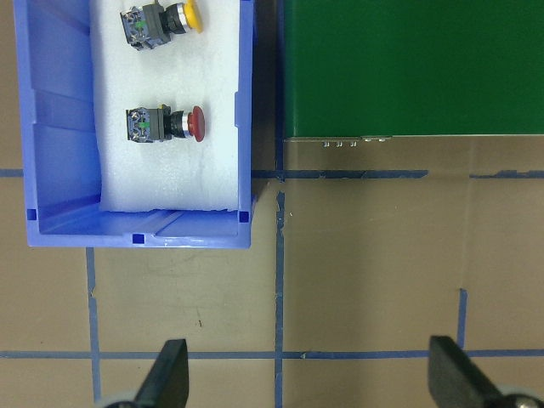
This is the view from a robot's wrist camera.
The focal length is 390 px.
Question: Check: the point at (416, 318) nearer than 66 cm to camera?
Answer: Yes.

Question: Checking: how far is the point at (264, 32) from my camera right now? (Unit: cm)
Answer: Maybe 46.2 cm.

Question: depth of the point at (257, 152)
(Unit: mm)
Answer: That's 481 mm.

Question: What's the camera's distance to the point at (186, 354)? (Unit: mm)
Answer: It's roughly 146 mm from the lens.

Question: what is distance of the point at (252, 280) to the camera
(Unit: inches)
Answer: Looks like 19.8 in.

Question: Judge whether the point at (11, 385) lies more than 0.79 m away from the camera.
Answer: No.

